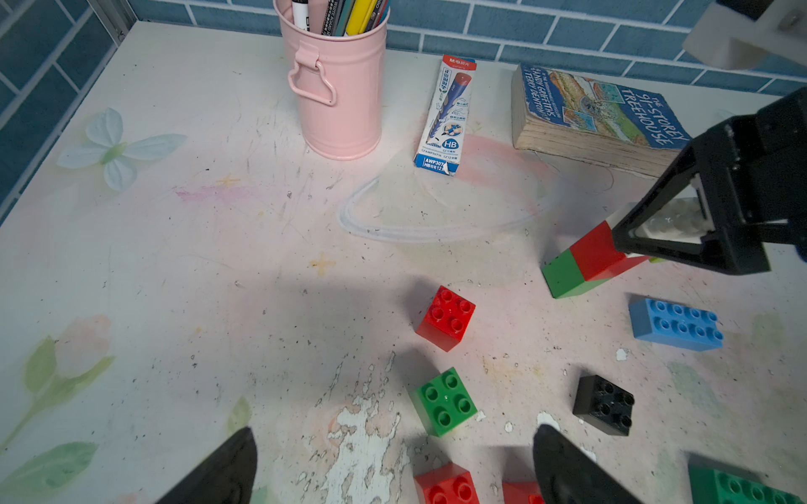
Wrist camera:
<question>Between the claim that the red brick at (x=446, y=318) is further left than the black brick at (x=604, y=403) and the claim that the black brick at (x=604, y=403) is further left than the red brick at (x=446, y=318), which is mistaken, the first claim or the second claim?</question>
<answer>The second claim.</answer>
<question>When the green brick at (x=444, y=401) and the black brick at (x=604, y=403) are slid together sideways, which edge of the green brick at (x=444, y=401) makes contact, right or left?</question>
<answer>Right.</answer>
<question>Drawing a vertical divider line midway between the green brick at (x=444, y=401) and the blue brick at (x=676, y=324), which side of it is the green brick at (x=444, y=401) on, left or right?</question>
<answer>Left.</answer>
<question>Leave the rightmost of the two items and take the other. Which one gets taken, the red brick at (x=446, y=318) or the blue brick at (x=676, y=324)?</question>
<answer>The red brick.</answer>
